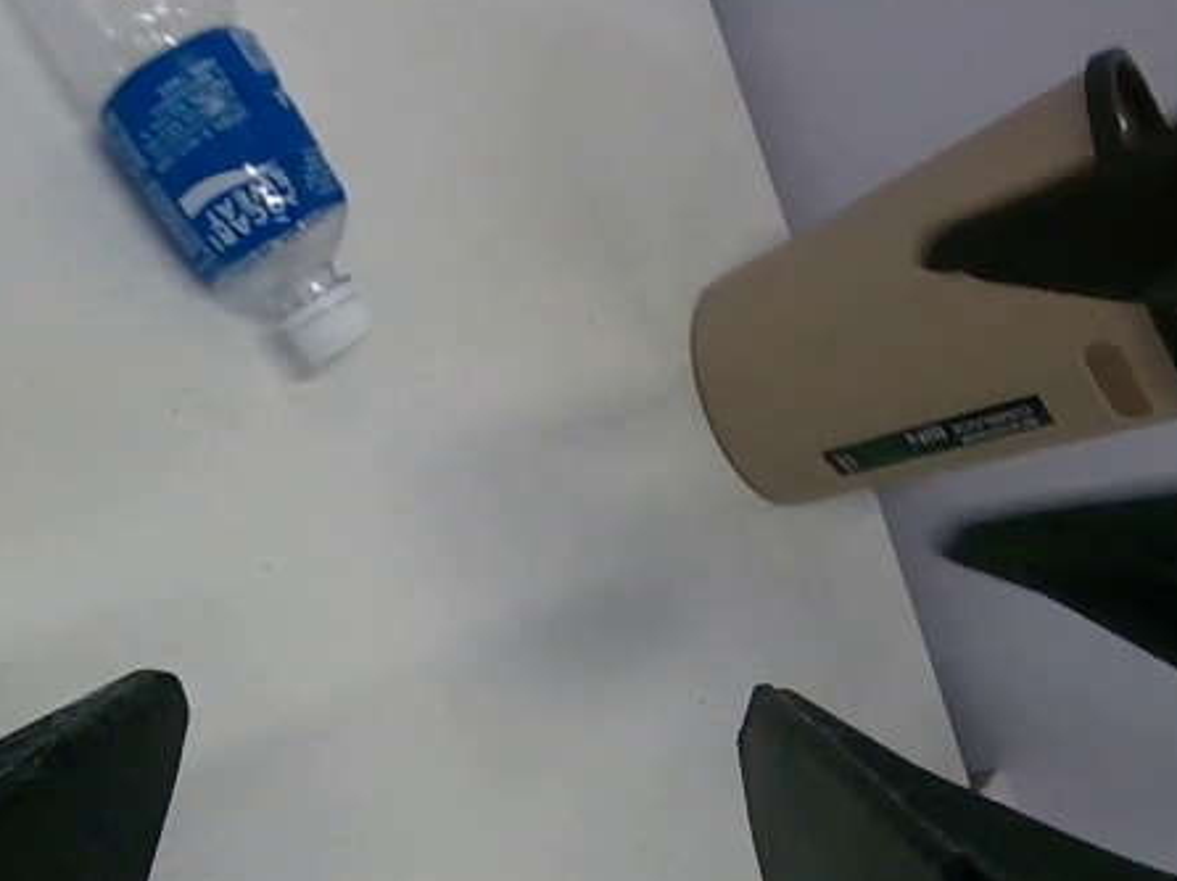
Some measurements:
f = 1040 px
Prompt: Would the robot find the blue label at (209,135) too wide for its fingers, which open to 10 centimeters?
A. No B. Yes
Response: A. No

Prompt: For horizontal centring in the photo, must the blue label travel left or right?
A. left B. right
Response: B. right

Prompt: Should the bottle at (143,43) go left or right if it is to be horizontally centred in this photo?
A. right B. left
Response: A. right

